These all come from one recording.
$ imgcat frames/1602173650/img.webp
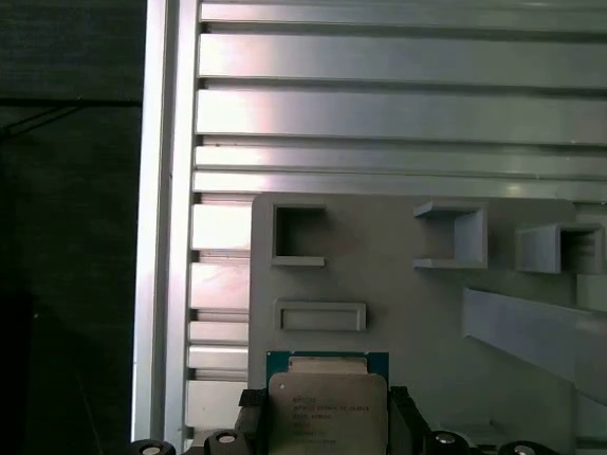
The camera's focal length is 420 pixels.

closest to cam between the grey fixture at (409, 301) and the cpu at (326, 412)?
The cpu.
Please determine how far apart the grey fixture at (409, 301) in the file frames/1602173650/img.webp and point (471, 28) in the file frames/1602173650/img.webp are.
195 millimeters.
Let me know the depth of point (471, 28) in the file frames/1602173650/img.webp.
296 millimeters.
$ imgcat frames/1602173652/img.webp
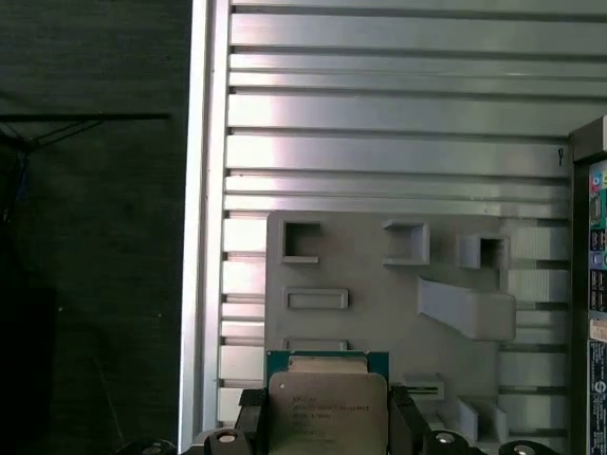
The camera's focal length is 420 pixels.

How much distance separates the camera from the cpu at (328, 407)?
147 millimeters.
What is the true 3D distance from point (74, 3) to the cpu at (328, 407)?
1573 millimeters.
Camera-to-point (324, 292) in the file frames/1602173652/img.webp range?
377 millimeters.
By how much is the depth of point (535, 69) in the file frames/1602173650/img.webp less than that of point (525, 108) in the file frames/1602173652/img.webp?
112 millimeters.
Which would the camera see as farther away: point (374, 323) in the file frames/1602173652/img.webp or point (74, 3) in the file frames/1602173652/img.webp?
Point (74, 3) in the file frames/1602173652/img.webp.
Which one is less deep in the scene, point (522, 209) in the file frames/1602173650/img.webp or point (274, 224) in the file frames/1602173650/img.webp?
Point (274, 224) in the file frames/1602173650/img.webp.
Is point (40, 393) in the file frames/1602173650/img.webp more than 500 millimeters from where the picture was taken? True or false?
True.
